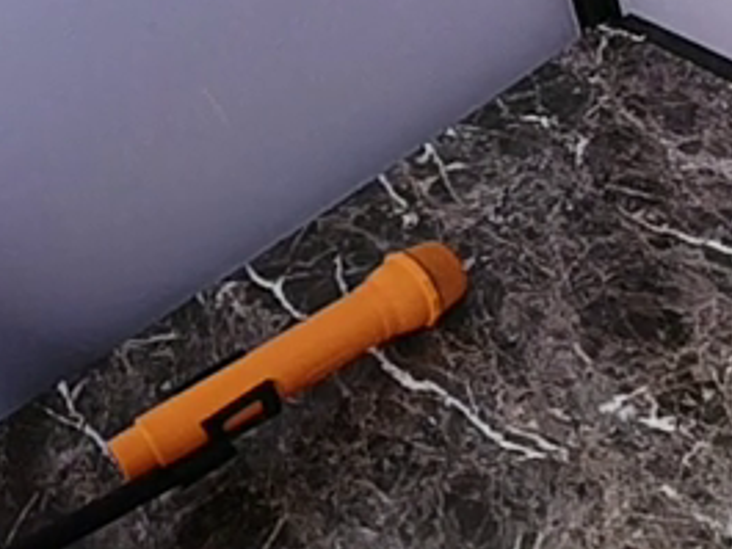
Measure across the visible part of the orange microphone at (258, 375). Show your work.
True span ≈ 23.1 cm
Opposite edges: (113, 456), (460, 263)
Apparent span = √((460 − 113)² + (456 − 263)²) = 397 px
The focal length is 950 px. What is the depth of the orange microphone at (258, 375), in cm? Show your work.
Depth = focal length × true span ÷ apparent span = 950 × 23.1 ÷ 397 = 55.3 cm
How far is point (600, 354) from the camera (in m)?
0.499
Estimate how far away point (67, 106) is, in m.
0.642
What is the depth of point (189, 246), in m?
0.728
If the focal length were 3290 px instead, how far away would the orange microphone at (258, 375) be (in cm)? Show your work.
Depth = focal length × true span ÷ apparent span = 3290 × 23.1 ÷ 397 = 191.4 cm
